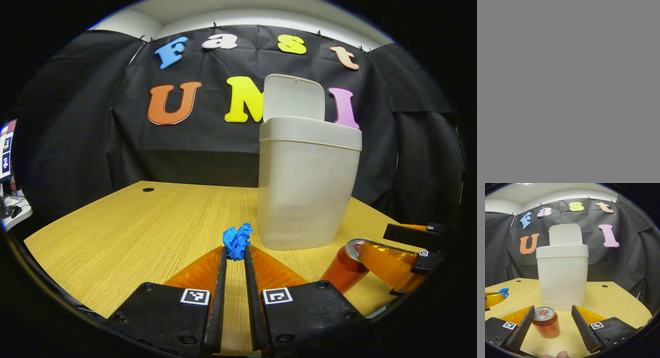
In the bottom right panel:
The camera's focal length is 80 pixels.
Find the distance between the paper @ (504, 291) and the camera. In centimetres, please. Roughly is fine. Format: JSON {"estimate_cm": 17}
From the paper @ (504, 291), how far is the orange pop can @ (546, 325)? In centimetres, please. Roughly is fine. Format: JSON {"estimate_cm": 19}
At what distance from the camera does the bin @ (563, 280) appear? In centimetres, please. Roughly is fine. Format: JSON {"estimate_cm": 28}
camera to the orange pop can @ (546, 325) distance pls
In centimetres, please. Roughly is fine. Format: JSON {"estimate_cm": 11}
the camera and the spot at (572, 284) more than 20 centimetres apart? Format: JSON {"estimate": true}
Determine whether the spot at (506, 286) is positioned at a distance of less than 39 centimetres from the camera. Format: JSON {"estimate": false}
